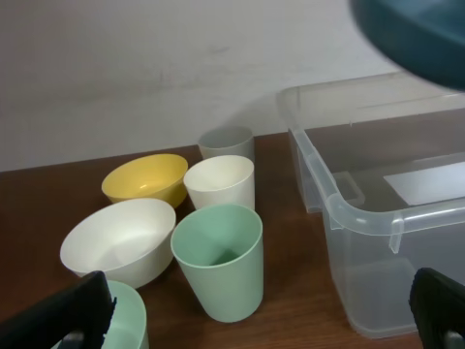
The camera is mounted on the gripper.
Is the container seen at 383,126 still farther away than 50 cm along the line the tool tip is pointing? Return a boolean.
false

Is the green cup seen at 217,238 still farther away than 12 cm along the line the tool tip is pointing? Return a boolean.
true

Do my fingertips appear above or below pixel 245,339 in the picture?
above

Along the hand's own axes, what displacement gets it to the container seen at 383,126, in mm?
right by 160 mm, down by 56 mm, forward by 343 mm

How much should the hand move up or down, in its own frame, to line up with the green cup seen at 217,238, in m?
down by 0.111 m

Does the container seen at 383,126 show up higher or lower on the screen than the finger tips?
higher

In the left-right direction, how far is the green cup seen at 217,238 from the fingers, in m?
left by 0.044 m

